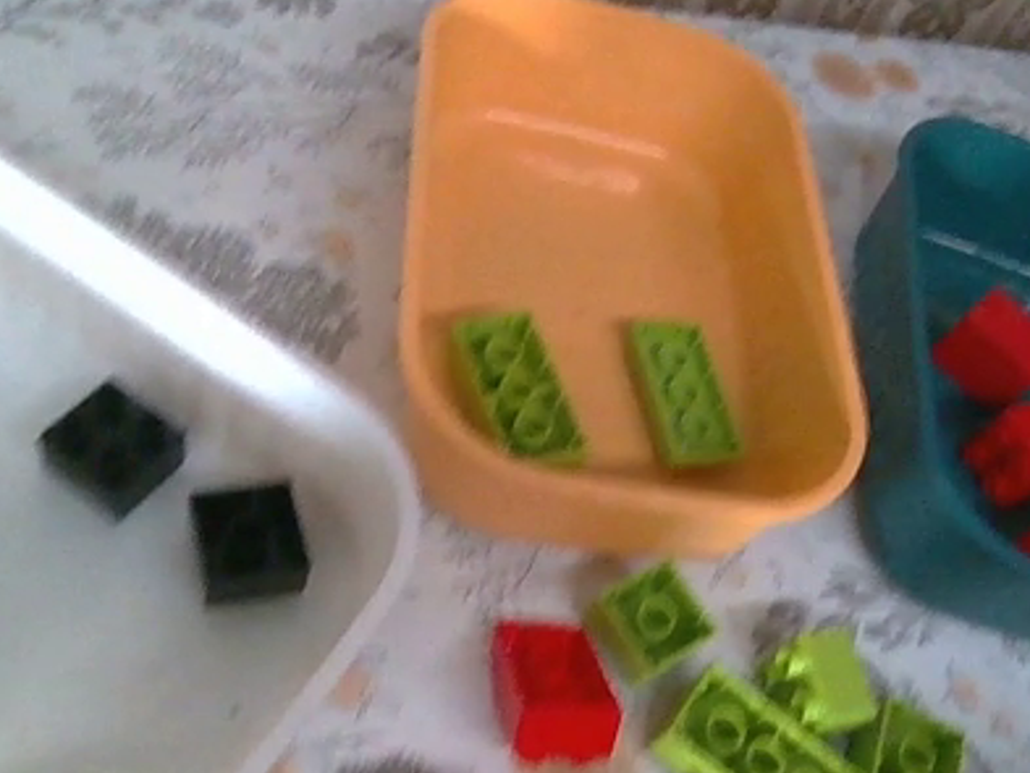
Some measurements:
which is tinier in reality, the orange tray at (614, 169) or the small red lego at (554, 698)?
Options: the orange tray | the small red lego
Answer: the small red lego
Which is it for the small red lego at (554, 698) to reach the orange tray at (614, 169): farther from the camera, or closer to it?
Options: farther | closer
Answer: farther
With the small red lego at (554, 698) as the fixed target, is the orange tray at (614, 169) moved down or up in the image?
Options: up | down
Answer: down
